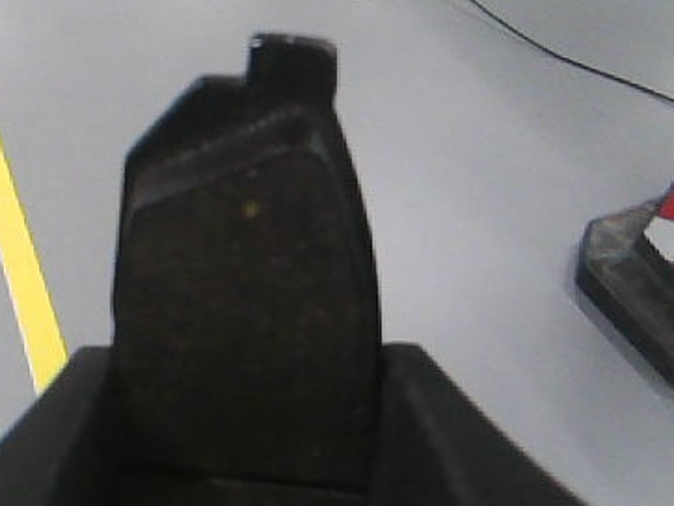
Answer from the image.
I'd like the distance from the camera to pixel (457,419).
0.11m

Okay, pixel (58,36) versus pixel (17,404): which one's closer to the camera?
pixel (17,404)

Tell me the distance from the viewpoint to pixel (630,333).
1.49m

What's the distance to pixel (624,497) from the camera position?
1.30m

